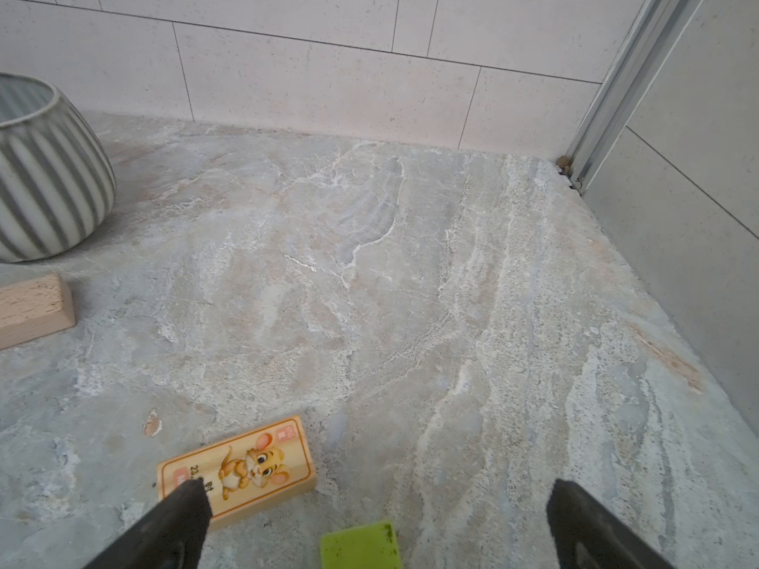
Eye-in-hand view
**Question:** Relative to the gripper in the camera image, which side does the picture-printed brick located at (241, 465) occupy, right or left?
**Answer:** Left.

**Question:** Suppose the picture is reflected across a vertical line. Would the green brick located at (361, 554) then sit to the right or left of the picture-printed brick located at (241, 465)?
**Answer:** Left.

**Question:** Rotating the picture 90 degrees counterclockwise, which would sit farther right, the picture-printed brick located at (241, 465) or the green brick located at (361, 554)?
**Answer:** The green brick.

